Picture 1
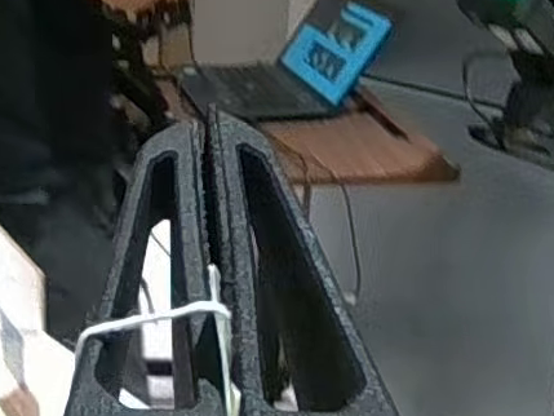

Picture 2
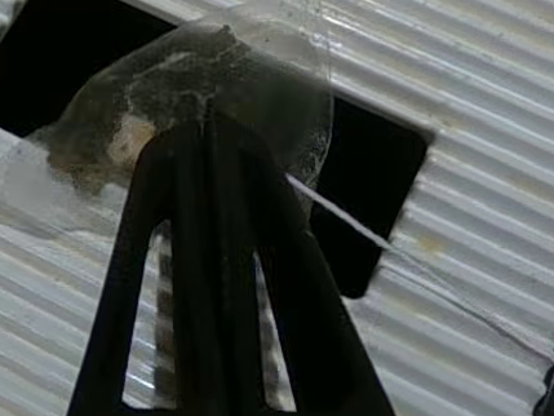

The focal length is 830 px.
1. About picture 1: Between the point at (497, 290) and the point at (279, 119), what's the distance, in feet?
About 1.7 ft.
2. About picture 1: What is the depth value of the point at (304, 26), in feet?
Around 5.1 ft.
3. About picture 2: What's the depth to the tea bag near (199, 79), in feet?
The camera is 0.4 ft from the tea bag near (199, 79).
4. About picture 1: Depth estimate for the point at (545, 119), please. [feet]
The camera is 4.0 ft from the point at (545, 119).
